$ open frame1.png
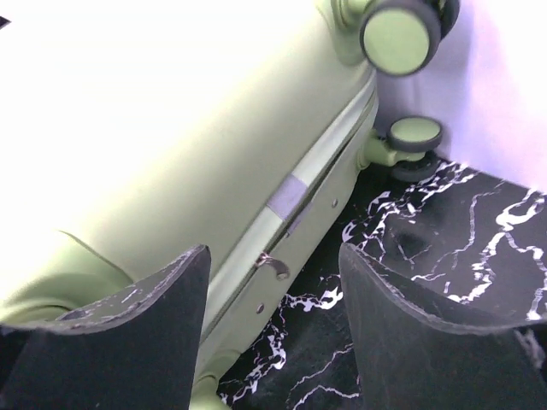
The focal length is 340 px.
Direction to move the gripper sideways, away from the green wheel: left.
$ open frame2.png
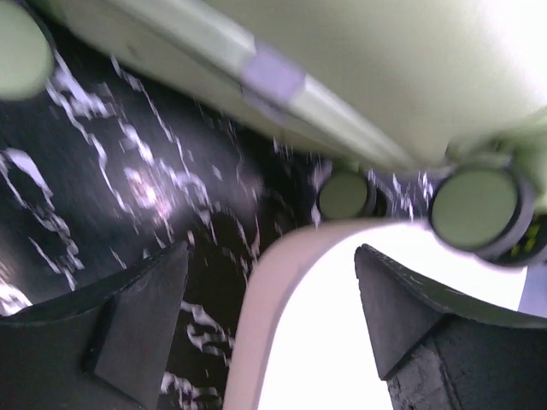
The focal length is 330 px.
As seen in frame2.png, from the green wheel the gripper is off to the left.
